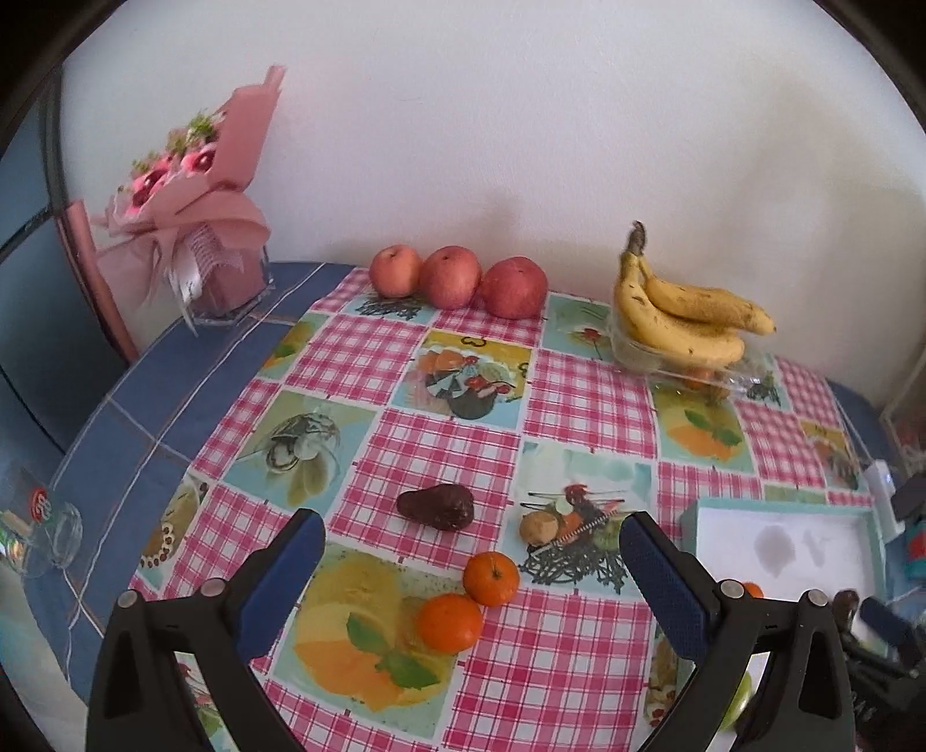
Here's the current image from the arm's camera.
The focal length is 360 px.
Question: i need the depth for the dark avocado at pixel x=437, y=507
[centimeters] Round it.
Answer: 23 cm

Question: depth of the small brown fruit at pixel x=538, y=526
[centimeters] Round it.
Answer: 23 cm

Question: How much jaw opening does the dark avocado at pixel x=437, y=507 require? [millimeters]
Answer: 30 mm

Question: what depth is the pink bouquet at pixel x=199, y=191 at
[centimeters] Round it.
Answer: 24 cm

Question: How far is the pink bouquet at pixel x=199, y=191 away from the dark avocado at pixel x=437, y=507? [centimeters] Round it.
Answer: 40 cm

